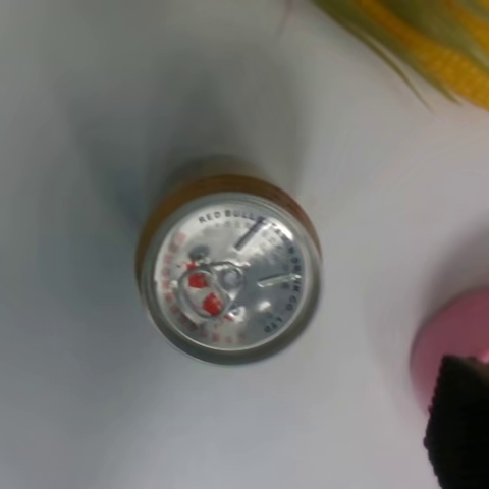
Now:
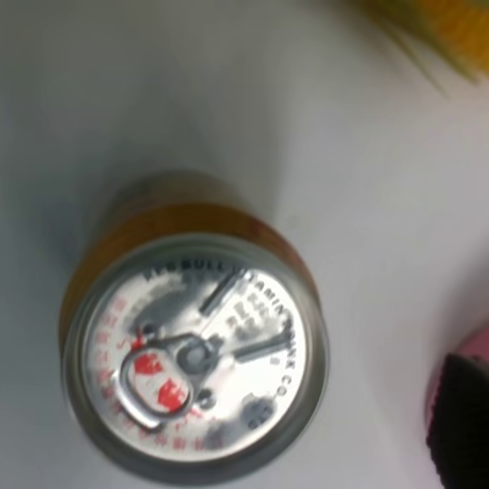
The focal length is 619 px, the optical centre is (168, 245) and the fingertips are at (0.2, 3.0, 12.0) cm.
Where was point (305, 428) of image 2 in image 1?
[303, 331]
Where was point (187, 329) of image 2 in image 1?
[226, 258]
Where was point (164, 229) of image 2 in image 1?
[212, 189]
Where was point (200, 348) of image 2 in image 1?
[234, 273]
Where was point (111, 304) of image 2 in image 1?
[175, 236]
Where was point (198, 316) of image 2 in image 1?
[233, 250]
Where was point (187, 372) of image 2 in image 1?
[225, 288]
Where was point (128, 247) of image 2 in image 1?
[187, 199]
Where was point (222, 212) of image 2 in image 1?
[255, 181]
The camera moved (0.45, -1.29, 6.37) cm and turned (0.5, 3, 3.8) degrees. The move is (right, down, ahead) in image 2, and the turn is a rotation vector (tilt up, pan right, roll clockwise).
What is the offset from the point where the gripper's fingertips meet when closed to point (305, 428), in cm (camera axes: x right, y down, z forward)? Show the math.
Match in image 1: (303, 331)
Lens distortion: small
Corrected for the turn = (303, 331) rotated by (-0.5, -3, -3.8) degrees = (275, 328)
Shift in y = 328 - 428 = -100 px
Pixels from centre = 328 - 245 = 83 px
Depth = (focal length * move down - pixels from centre * move ahead) / shift = (619 * (-1.29) - 83 * 6.37) / (-100) = (-798.51 - 528.71) / (-100) = -1327.22 / (-100) = 13.3 cm
Right of the camera = (x - centre x) * depth / focal length = (305 - 168) * 13.3 / 619 = 2.9 cm
Down from the camera = (y - centre y) * depth / focal length = (428 - 245) * 13.3 / 619 = 3.9 cm
From the fingertips = (right, down, depth) - fingertips = (2.9, 3.9, 13.3) - (0.2, 3.0, 12.0) = (2.7, 0.9, 1.3) cm
Between the fingers? maybe
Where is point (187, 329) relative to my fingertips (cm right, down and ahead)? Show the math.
Match in image 1: (226, 258)
Lens distortion: small
Corrected for the turn = (226, 258) rotated by (-0.5, -3, -3.8) degrees = (194, 261)
Shift in y = 261 - 329 = -68 px
Pixels from centre = 261 - 245 = 16 px
Depth = (focal length * move down - pixels from centre * move ahead) / shift = (619 * (-1.29) - 16 * 6.37) / (-68) = (-798.51 - 101.92) / (-68) = -900.43 / (-68) = 13.2 cm
Right of the camera = (x - centre x) * depth / focal length = (187 - 168) * 13.2 / 619 = 0.4 cm
Down from the camera = (y - centre y) * depth / focal length = (329 - 245) * 13.2 / 619 = 1.8 cm
From the fingertips = (right, down, depth) - fingertips = (0.4, 1.8, 13.2) - (0.2, 3.0, 12.0) = (0.2, -1.2, 1.2) cm
Between the fingers? no
